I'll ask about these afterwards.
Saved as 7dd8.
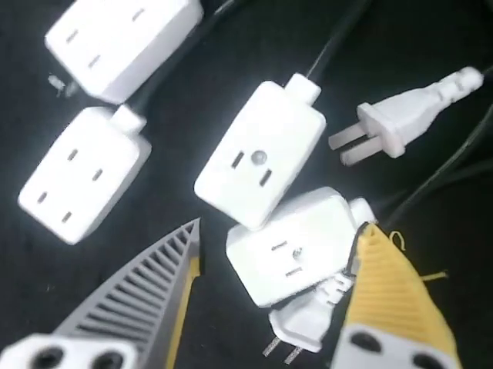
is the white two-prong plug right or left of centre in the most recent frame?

right

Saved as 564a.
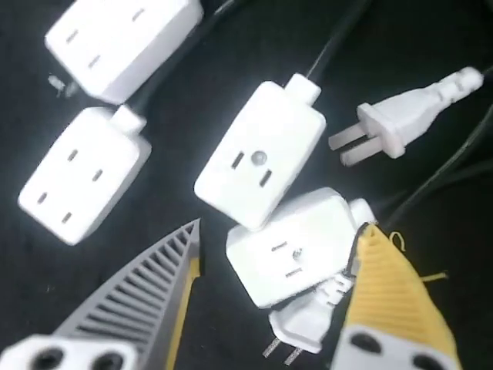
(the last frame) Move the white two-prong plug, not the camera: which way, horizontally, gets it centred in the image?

left

